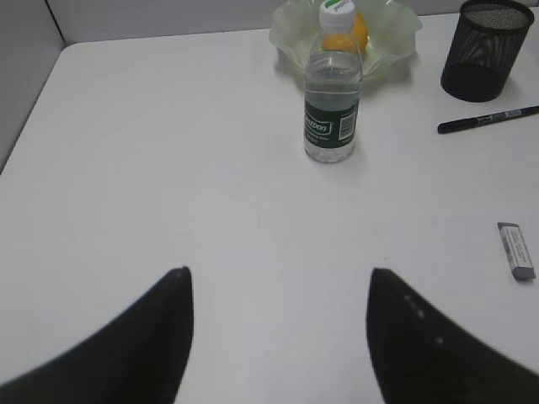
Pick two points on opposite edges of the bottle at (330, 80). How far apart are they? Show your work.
True span ≈ 5.5 cm
Edges: (305, 80), (361, 81)
Span in pixels = √((361 − 305)² + (81 − 80)²) = 56 px
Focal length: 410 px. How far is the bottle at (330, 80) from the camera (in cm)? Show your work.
Distance from the camera = focal length × true span / span in pixels = 410 × 5.5 / 56 = 40.3 cm
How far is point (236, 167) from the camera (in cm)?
47.7
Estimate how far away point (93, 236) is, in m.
0.42
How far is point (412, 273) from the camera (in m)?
0.38
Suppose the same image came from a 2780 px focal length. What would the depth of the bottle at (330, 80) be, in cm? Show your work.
Distance from the camera = focal length × true span / span in pixels = 2780 × 5.5 / 56 = 273.0 cm
